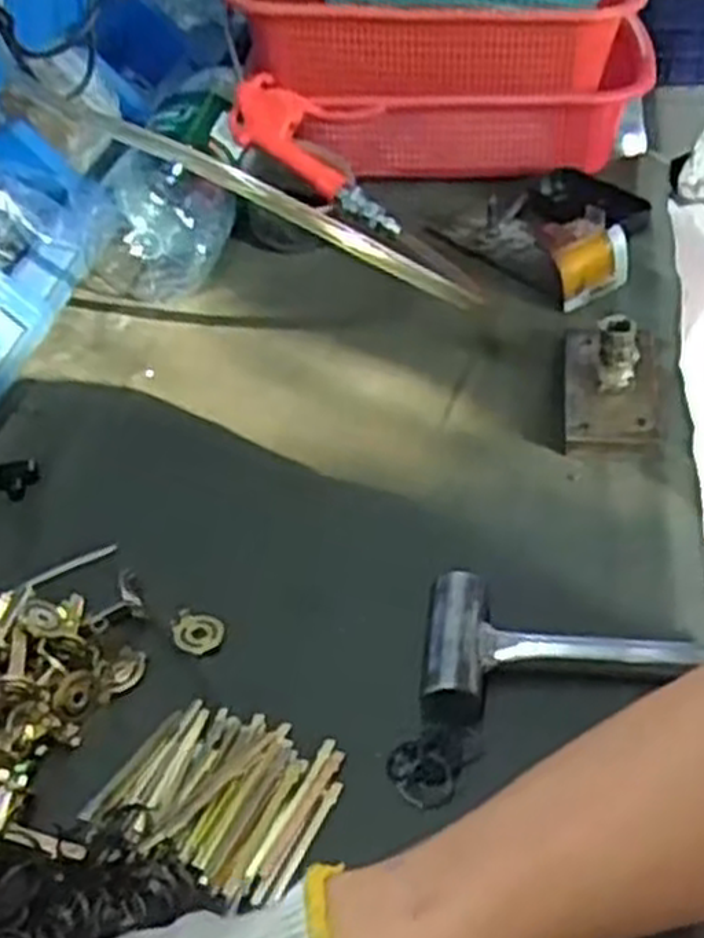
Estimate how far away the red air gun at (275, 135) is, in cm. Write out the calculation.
Endpoints: (230, 114), (400, 227)
Actual span ≈ 16.7 cm
Span in the image = √((400 − 230)² + (227 − 114)²) = 204 px
Focal length ≈ 1040 px
Distance = focal length × actual span ÷ span in the image = 1040 × 16.7 ÷ 204 = 85.1 cm
